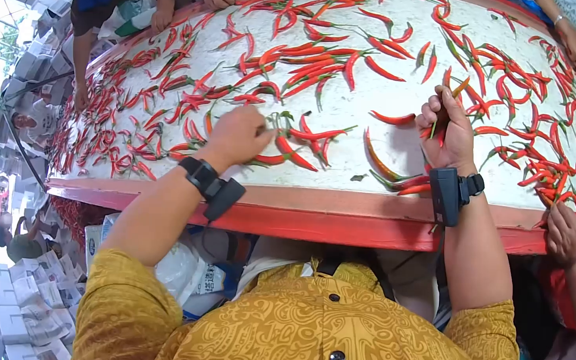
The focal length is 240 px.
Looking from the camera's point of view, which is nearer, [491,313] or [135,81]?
[491,313]

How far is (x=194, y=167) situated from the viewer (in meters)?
0.308

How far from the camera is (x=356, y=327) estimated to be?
176mm

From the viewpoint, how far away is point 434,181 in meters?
0.248

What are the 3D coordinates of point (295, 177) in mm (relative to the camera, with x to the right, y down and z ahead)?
(12, -4, 386)

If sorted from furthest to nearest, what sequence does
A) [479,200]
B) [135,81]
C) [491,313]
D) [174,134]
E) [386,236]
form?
[135,81] > [174,134] > [386,236] > [479,200] > [491,313]

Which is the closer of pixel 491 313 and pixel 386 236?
pixel 491 313

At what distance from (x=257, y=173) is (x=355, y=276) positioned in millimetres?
237

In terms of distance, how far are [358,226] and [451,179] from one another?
149 mm

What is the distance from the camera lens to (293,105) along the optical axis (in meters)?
0.417

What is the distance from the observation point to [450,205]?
9.43 inches

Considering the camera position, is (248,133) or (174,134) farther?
(174,134)

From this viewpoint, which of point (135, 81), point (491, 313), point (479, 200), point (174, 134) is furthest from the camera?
point (135, 81)

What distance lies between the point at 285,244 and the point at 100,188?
0.537 metres

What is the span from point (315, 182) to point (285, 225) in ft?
0.266

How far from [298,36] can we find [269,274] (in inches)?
19.31

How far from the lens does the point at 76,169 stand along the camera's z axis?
62.5 centimetres

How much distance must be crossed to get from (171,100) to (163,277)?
0.408 meters

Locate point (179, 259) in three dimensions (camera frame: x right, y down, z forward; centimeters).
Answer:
(-24.3, 17.5, 48.3)

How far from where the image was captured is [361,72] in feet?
1.313

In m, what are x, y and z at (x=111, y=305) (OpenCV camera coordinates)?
(-0.168, 0.116, 0.160)

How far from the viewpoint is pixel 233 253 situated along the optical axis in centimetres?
72.9

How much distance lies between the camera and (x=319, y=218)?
34.6cm
